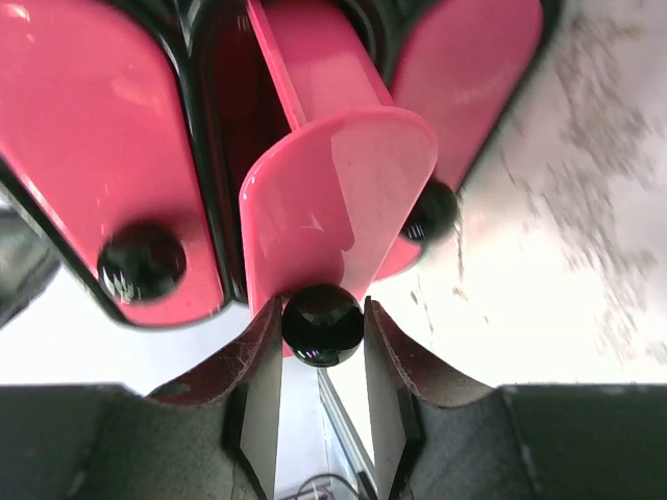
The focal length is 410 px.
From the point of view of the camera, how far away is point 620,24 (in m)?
0.118

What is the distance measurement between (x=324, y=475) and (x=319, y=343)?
2.510 ft

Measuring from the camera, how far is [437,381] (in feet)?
0.244

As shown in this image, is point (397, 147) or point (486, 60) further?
point (486, 60)

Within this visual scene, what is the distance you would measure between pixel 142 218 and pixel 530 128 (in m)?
0.151

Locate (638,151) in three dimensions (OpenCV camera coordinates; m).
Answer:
(0.091, -0.030, 0.120)

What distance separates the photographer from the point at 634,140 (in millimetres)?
121

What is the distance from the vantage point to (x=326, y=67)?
9.6 centimetres

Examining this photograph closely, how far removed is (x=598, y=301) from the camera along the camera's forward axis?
0.143 metres

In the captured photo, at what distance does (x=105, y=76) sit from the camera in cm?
10.1

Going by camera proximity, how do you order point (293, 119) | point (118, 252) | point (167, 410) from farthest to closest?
point (118, 252) → point (293, 119) → point (167, 410)

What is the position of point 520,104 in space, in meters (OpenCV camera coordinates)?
(0.075, -0.058, 0.160)

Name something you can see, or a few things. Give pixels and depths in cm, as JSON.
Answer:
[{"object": "pink drawer", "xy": [334, 177], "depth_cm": 9.7}]

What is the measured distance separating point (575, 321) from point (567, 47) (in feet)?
0.323

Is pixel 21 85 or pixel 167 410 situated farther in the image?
pixel 21 85

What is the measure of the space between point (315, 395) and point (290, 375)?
0.715 meters

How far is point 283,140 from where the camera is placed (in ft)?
0.274

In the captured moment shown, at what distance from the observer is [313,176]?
9.4cm
